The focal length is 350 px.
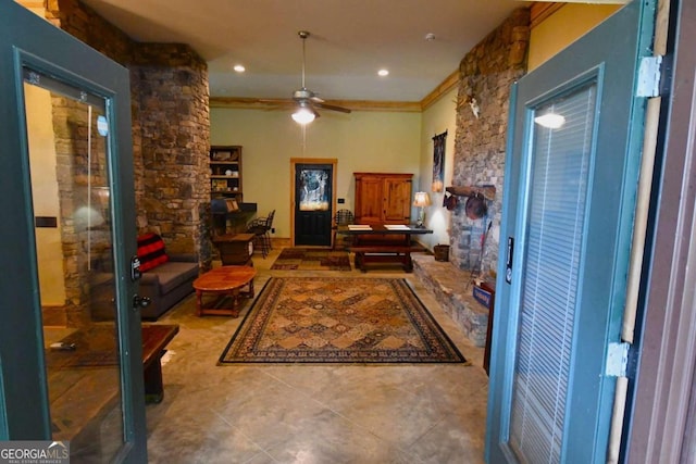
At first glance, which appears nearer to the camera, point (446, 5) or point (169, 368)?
point (169, 368)

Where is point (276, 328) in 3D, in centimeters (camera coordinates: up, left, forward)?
(-101, 75, 367)

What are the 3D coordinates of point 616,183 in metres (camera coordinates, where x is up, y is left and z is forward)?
(0.14, -0.75, 0.99)

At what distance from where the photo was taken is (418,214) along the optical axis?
825cm

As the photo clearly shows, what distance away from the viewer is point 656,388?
902 millimetres

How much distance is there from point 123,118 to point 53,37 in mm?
432

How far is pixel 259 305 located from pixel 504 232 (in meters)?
3.32

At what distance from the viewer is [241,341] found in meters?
3.36

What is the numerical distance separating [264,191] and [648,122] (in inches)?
312

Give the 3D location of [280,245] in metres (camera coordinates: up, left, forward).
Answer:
(-0.32, 1.64, 8.47)

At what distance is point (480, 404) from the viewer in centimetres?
245

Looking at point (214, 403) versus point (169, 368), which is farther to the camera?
point (169, 368)

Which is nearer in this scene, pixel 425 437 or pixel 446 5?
pixel 425 437

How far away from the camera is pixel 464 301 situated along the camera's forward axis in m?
3.67

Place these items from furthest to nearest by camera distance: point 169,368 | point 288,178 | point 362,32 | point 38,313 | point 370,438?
point 288,178 > point 362,32 > point 169,368 > point 370,438 > point 38,313

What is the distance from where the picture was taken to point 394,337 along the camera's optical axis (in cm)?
352

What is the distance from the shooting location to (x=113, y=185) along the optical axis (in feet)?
4.83

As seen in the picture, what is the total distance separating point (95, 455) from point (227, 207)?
549 centimetres

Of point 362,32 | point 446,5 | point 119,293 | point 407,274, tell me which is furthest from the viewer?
point 407,274

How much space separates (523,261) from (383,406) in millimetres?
1455

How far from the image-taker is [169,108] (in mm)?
4938

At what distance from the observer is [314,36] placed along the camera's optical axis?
4301 mm

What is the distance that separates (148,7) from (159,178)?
2.20m
